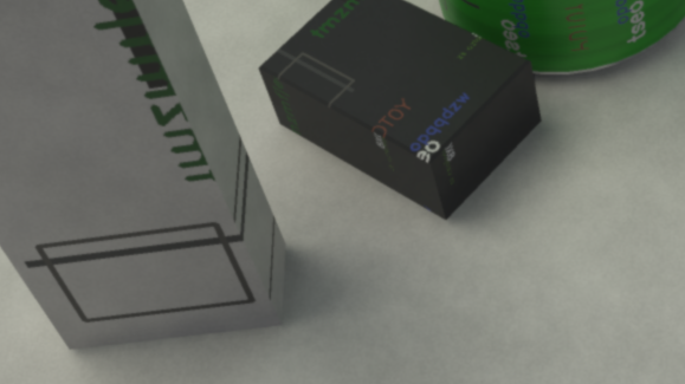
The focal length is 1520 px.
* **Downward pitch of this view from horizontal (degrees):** 49°
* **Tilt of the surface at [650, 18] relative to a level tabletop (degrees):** 90°
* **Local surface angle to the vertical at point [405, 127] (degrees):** 90°
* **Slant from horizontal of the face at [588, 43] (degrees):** 90°
